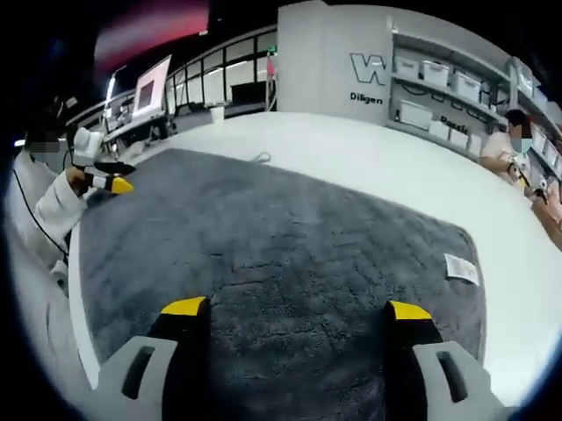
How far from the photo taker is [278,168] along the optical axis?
29.0 cm

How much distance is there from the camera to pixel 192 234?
0.167m

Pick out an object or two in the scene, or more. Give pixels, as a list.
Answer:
- white tag (462, 267)

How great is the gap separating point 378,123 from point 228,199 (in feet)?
8.705

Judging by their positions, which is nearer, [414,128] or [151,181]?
[151,181]

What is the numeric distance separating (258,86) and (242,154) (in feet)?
11.470

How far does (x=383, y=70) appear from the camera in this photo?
1654 mm

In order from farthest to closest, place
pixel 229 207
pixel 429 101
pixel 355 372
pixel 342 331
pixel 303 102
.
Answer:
1. pixel 303 102
2. pixel 429 101
3. pixel 229 207
4. pixel 342 331
5. pixel 355 372

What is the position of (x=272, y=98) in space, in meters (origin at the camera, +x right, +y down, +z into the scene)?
(-0.295, -1.845, 2.429)

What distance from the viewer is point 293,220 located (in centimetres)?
18.5

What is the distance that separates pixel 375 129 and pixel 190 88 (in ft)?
20.758

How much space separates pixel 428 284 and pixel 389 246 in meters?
0.053

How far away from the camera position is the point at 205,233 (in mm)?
169

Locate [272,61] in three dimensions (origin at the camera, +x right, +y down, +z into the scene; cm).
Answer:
(-28.7, -234.7, 204.1)

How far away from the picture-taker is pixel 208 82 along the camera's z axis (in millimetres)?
3784

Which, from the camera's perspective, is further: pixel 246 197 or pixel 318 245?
pixel 246 197

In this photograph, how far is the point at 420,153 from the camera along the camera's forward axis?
1.512ft

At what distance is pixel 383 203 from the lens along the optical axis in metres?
0.211
